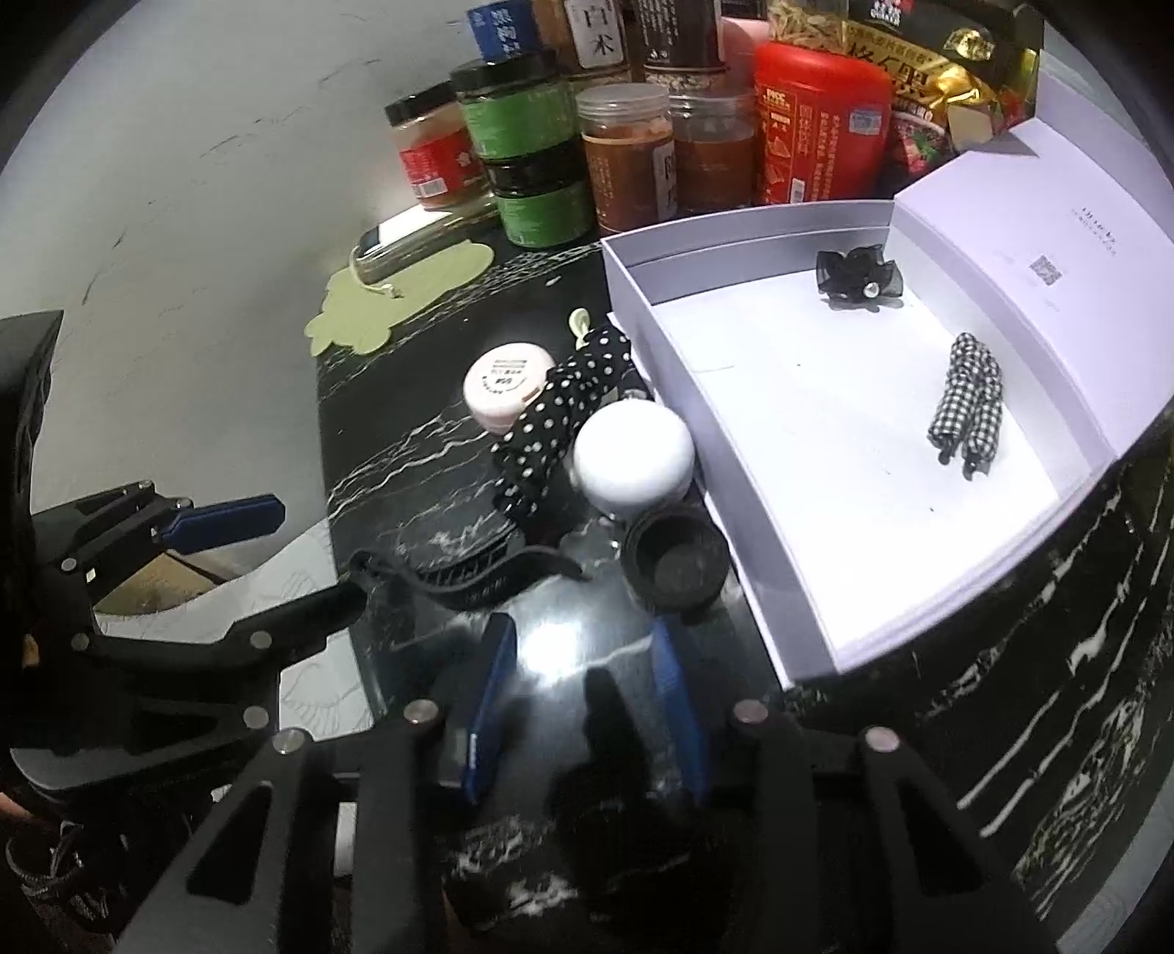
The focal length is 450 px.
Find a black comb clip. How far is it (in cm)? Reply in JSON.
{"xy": [470, 569], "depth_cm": 18.8}
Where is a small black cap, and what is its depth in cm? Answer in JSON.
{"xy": [676, 562], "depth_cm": 17.4}
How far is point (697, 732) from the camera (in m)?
0.07
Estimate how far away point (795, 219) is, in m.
0.21
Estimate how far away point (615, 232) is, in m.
0.27
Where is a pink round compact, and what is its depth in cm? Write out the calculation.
Pixel: (507, 386)
Edges: (474, 418), (534, 343)
Span in pixels = sqrt((534 - 474)^2 + (418 - 343)^2) = 96 px
Physical span: about 4.7 cm
Distance from the camera = focal length * physical span / span in pixels = 450 * 4.7 / 96 = 22.0 cm
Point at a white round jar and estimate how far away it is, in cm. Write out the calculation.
Pixel: (632, 459)
Edges: (572, 479), (690, 435)
Span in pixels = sqrt((690 - 572)^2 + (479 - 435)^2) = 126 px
Physical span: about 4.8 cm
Distance from the camera = focal length * physical span / span in pixels = 450 * 4.8 / 126 = 17.1 cm
